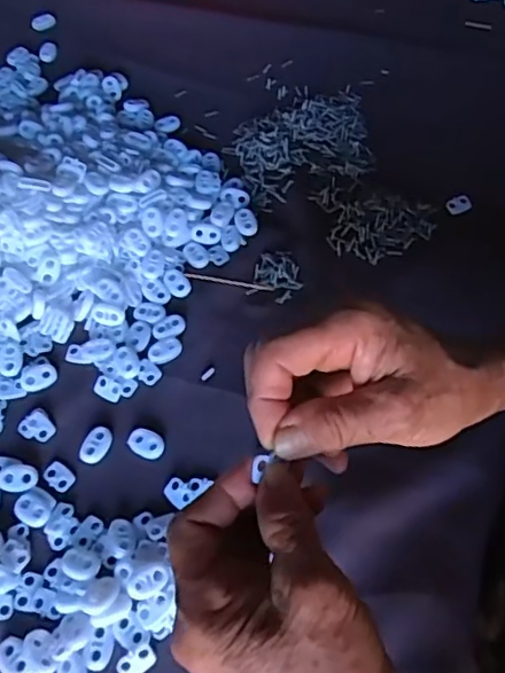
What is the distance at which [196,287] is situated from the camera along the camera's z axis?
18.16 inches

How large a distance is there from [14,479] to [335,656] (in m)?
0.24

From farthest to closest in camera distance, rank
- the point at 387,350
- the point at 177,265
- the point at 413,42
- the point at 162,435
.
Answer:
the point at 413,42 > the point at 177,265 > the point at 162,435 > the point at 387,350

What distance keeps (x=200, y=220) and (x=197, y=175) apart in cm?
4.1

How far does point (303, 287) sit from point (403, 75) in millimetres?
246

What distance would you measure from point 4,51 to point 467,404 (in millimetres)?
543

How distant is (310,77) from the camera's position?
56.5 centimetres

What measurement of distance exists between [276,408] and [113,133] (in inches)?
12.78

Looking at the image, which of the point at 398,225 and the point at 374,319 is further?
the point at 398,225

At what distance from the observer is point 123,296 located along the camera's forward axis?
45.3 cm

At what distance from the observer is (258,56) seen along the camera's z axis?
1.903ft

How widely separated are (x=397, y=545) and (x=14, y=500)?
8.72 inches

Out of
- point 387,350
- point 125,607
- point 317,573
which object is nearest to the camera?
point 317,573

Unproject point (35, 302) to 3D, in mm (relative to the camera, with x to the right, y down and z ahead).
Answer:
(-147, -25, 454)

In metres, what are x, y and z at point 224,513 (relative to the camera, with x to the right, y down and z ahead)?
(-0.011, 0.070, 0.276)

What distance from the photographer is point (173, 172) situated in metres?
0.50

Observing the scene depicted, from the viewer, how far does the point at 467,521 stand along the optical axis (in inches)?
14.99

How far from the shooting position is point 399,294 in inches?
17.53

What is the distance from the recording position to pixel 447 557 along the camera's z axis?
0.37m

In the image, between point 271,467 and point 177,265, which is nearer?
point 271,467

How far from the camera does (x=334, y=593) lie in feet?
0.80

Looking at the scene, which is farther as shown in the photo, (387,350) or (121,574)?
(121,574)

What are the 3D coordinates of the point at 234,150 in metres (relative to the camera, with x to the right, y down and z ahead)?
(-0.015, -0.153, 0.528)
